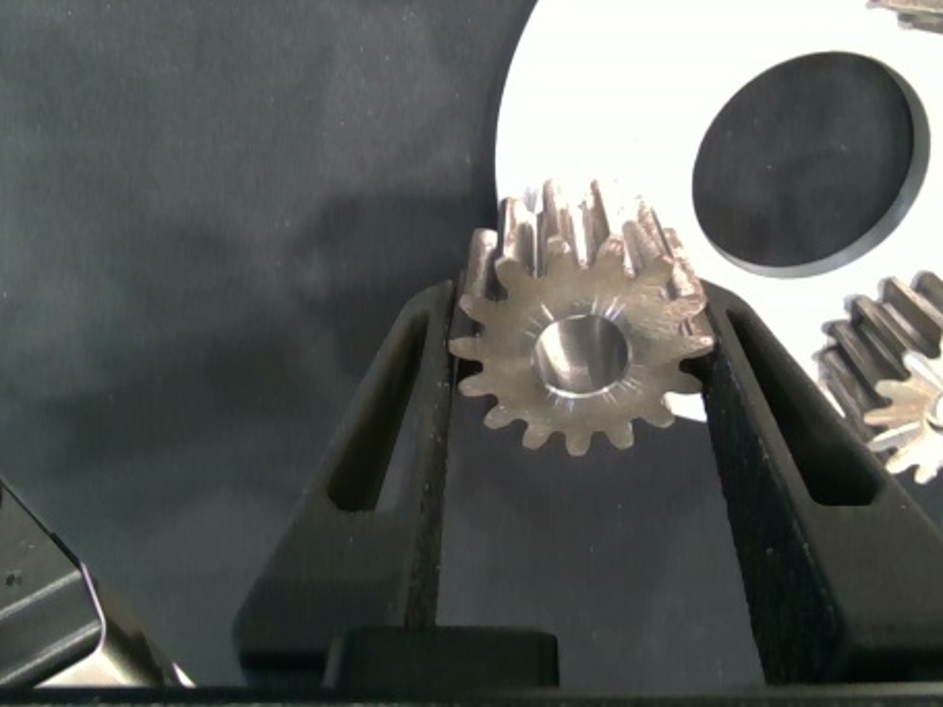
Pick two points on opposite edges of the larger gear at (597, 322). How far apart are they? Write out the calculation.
Physical size: about 3.9 cm
Endpoints: (463, 294), (712, 347)
Size in the image = sqrt((712 - 463)^2 + (347 - 294)^2) = 255 px
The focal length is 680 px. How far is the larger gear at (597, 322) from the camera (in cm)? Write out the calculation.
Distance from the camera = focal length * physical size / size in the image = 680 * 3.9 / 255 = 10.4 cm
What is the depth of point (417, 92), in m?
0.15
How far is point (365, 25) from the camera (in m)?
0.14
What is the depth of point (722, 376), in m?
0.10
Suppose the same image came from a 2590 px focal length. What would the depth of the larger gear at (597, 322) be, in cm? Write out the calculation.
Distance from the camera = focal length * physical size / size in the image = 2590 * 3.9 / 255 = 39.6 cm
